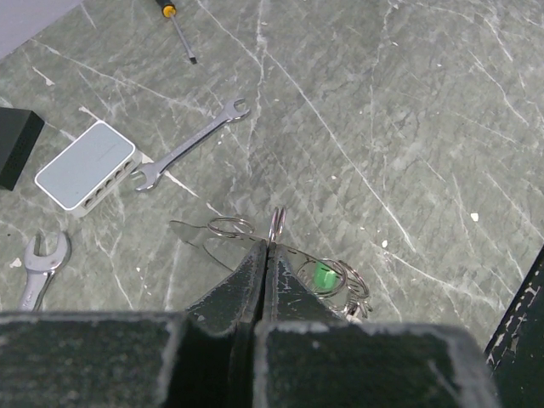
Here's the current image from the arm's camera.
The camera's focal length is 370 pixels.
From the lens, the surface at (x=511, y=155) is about 420 mm away.
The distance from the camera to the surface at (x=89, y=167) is 423 mm.
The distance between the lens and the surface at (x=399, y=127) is 445 mm.
